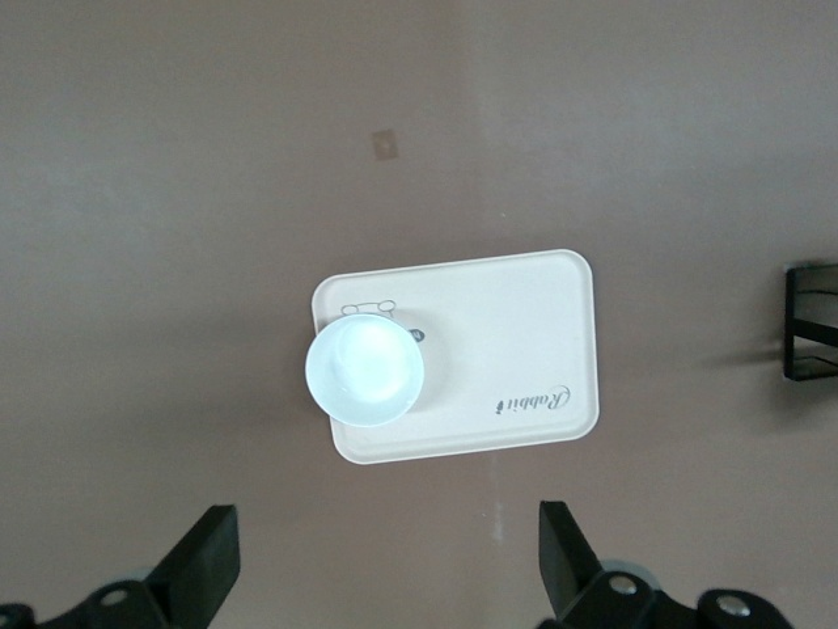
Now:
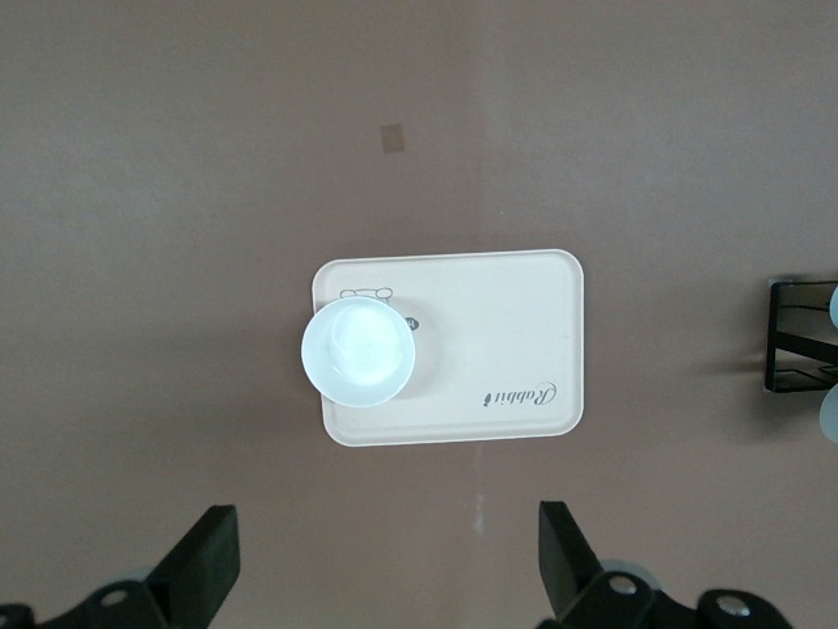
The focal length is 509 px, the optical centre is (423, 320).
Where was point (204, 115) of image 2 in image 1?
[187, 134]
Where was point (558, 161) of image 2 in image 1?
[559, 158]
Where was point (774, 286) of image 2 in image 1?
[789, 272]
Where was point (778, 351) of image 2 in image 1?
[796, 339]
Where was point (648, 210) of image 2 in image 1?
[655, 202]
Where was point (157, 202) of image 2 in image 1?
[145, 228]
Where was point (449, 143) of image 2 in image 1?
[444, 146]
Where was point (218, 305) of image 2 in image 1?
[216, 330]
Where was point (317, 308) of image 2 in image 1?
[319, 327]
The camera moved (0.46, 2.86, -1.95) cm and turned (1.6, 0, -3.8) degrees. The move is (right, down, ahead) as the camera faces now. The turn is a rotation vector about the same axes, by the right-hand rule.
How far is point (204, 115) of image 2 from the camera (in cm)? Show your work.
Same point in image 1: (187, 134)
Lens distortion: small
With the camera's turn undone = (187, 134) rotated by (-1.6, 0, 3.8) degrees = (202, 135)
Parallax in y = 135 - 115 = 20 px
Pixels from centre = 135 - 320 = -185 px
Depth = (focal length * move down - pixels from centre * move ahead) / parallax = (509 * 2.86 - (-185) * (-1.95)) / 20 = (1455.74 - 360.75) / 20 = 1094.99 / 20 = 54.7 cm
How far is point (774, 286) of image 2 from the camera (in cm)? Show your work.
Same point in image 1: (789, 272)
Lens distortion: small
With the camera's turn undone = (789, 272) rotated by (-1.6, 0, 3.8) degrees = (790, 311)
Parallax in y = 311 - 286 = 25 px
Pixels from centre = 311 - 320 = -9 px
Depth = (focal length * move down - pixels from centre * move ahead) / parallax = (509 * 2.86 - (-9) * (-1.95)) / 25 = (1455.74 - 17.55) / 25 = 1438.19 / 25 = 57.5 cm
